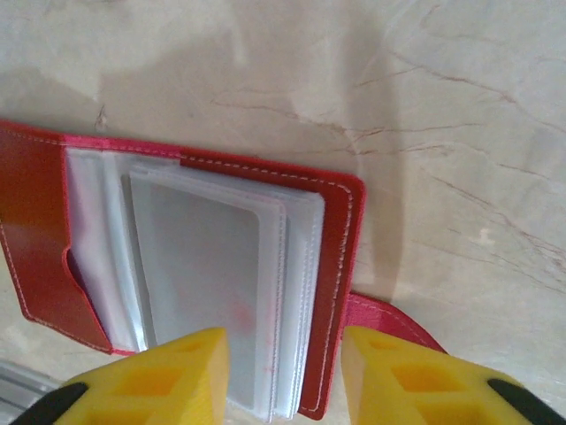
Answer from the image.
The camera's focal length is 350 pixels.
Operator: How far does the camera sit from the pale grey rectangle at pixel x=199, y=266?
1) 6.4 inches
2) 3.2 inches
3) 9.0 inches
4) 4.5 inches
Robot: 4
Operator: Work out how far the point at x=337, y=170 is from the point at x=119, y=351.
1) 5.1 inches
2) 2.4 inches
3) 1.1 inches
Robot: 1
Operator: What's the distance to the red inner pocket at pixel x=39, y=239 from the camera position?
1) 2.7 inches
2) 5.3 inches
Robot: 2
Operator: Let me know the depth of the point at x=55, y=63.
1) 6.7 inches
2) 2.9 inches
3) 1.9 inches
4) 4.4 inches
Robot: 4
